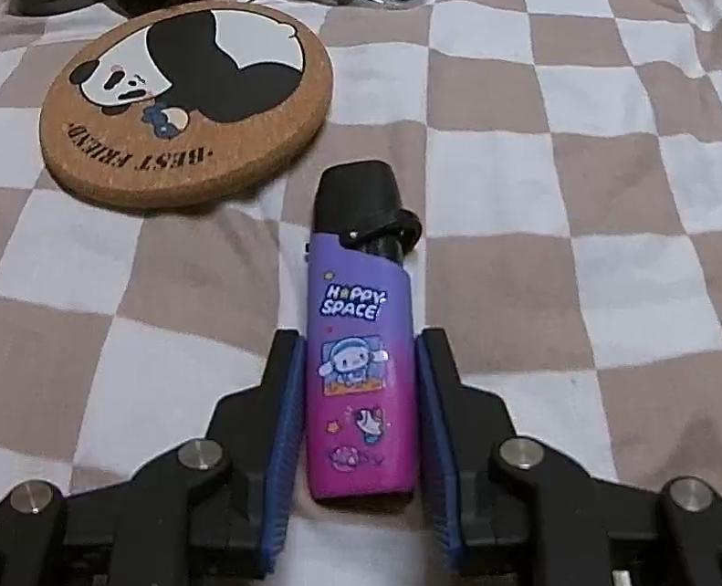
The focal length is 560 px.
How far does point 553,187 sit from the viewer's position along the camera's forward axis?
5.99 inches

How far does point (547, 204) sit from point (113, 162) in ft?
0.40

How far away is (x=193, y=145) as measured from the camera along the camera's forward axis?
0.467ft

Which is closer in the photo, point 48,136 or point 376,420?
point 376,420

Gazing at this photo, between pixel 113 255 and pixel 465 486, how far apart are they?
0.10m

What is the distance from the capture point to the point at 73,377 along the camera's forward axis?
0.381 ft

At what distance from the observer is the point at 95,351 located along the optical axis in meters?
0.12

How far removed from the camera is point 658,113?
168 millimetres

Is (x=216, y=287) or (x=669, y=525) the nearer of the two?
(x=669, y=525)

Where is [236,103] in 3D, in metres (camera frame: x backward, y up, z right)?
(-0.150, 0.053, -0.036)

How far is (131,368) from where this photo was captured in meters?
0.12

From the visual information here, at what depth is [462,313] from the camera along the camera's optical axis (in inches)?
5.25

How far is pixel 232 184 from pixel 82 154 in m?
0.05

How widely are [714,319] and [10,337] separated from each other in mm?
182

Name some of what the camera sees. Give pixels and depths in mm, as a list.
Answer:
- checkered bedspread (635, 174): 155 mm
- purple lighter (361, 375): 113 mm
- round cork panda coaster (188, 110): 149 mm

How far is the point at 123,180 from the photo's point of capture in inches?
5.38

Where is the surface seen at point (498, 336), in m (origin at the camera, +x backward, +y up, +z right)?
(-0.131, -0.011, 0.033)

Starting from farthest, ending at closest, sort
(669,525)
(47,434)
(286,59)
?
(286,59)
(47,434)
(669,525)
